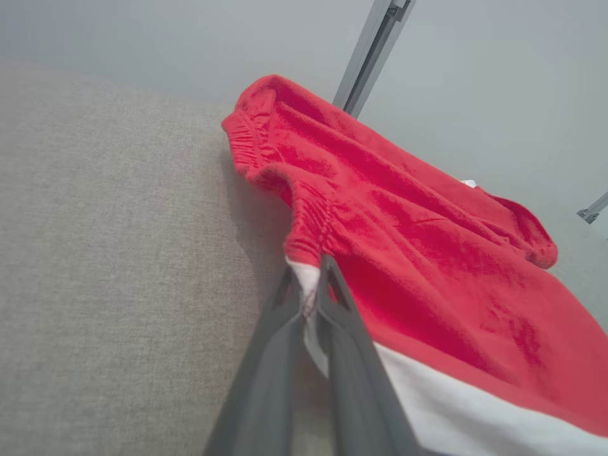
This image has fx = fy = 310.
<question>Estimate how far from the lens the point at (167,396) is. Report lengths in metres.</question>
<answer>0.106 m</answer>
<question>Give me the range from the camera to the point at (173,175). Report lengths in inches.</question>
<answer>7.4 in</answer>
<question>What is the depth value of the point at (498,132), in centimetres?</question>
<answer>74.8 cm</answer>
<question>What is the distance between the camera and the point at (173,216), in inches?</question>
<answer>6.5 in</answer>
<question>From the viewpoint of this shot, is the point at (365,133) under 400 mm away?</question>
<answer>Yes</answer>
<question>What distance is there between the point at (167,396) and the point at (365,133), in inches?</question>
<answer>8.5 in</answer>
